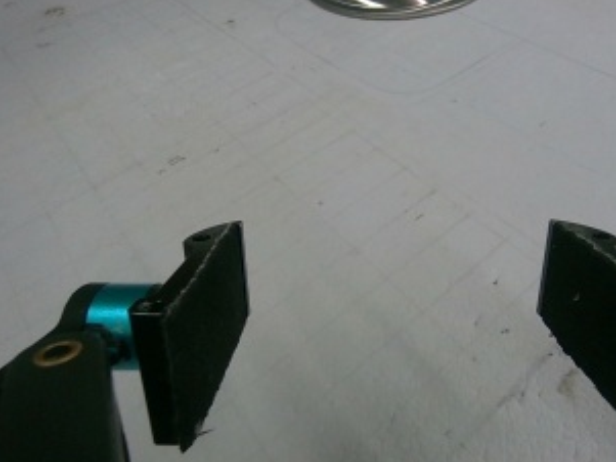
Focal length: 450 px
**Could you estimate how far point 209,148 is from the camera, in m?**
0.238 meters

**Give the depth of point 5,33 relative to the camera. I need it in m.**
0.358 meters

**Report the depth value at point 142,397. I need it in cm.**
15.3 centimeters

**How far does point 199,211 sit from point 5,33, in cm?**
27.3 centimeters

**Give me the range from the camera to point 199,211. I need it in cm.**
21.0 centimeters

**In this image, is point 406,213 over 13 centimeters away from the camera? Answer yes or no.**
yes

